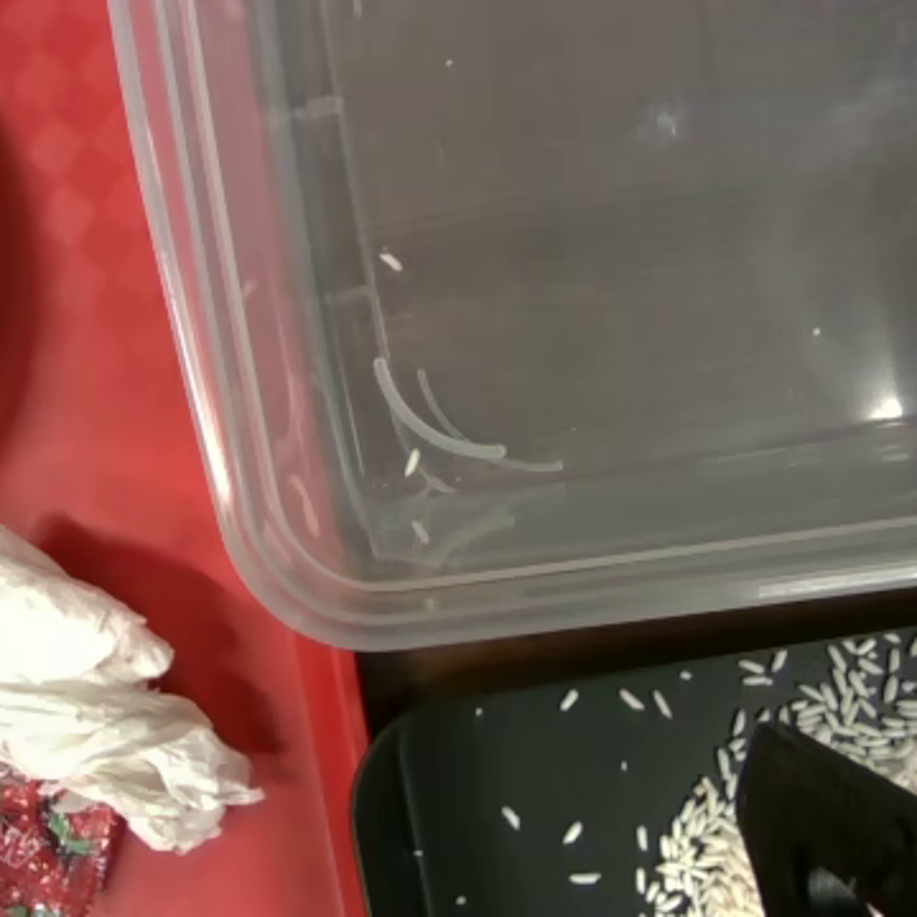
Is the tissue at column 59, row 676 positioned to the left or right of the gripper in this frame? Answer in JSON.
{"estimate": "left"}

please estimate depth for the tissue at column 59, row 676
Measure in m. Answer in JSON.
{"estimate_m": 0.180}

